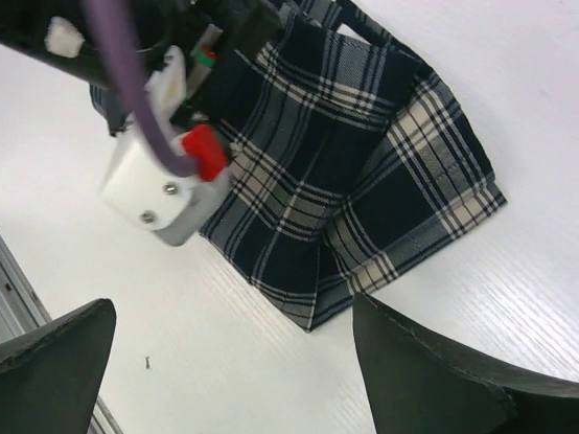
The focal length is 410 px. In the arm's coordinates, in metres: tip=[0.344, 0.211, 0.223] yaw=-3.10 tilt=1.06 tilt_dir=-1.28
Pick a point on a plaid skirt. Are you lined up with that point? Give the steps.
Plaid skirt: at (362, 167)
Spot straight below the gripper: (338, 306)
Error right in the image: about 0.029 m
Error up in the image: about 0.092 m
Image right, in the arm's axes = (cos(yaw), sin(yaw)) = (cos(-3.10), sin(-3.10)) = (-0.999, -0.042)
Image up, in the arm's axes = (-sin(yaw), cos(yaw)) = (0.042, -0.999)
Move = error right * image right + error up * image up = 0.029 * (-0.999, -0.042) + 0.092 * (0.042, -0.999) = (-0.025, -0.093) m
Target = tip + move = (0.344, 0.211) + (-0.025, -0.093) = (0.319, 0.118) m
Length of the move = sqrt((-0.025)^2 + (-0.093)^2) = 0.096 m
Lined up (within 0.02 m)? 0.096 >= 0.02, so no
